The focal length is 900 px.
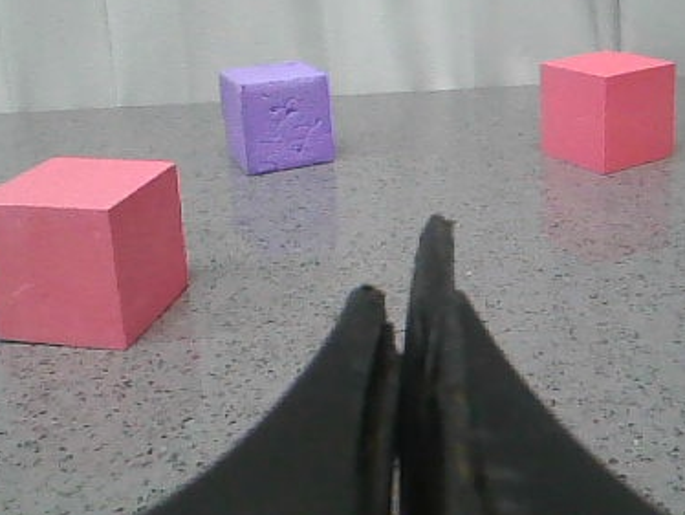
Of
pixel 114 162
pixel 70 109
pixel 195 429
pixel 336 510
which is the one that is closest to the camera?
pixel 336 510

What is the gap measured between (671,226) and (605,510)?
1.348 feet

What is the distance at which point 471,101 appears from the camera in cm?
73.3

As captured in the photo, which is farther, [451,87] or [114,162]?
[451,87]

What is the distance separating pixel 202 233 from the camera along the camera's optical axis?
0.494 metres

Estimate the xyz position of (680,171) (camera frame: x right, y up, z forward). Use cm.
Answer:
(20.5, 5.1, 53.0)

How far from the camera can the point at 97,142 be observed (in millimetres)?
689

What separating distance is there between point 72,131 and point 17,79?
104 millimetres

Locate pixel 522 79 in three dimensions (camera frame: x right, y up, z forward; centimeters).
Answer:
(16.0, 15.7, 77.7)

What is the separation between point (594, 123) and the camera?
20.85 inches

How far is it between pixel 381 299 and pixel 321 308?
279 mm

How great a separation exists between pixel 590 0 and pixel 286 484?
749 mm

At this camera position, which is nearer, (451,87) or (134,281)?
(134,281)

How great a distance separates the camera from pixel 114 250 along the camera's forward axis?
1.193ft

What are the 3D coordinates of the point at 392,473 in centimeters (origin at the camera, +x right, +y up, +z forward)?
(0.6, -2.5, 10.8)

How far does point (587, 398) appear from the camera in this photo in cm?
31.7

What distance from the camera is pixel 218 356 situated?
1.211ft

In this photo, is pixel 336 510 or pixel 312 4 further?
pixel 312 4

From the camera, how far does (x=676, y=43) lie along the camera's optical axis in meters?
0.755

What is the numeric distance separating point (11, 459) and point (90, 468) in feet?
0.094

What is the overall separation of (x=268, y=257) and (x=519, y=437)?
1.243ft

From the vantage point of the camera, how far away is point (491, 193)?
52.1 cm

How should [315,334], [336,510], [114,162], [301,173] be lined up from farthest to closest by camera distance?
[301,173] → [114,162] → [315,334] → [336,510]
